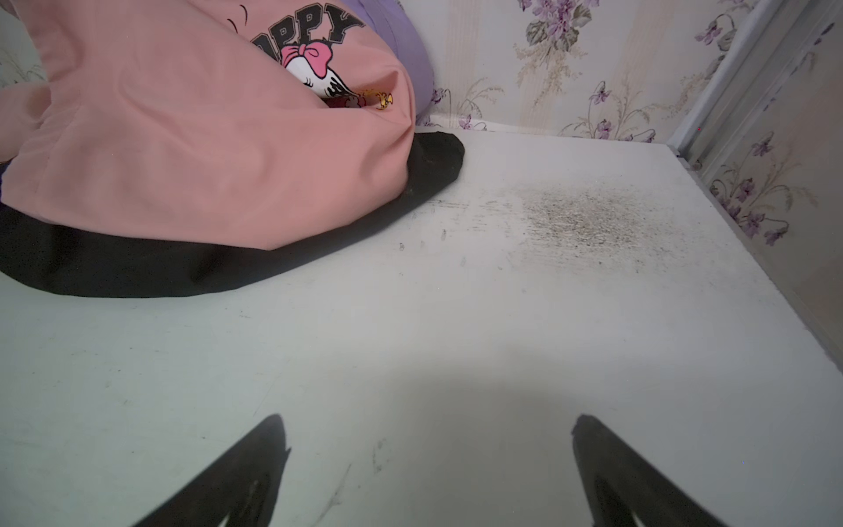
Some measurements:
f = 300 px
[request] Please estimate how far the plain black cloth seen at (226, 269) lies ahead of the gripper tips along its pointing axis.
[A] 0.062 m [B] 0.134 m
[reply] B
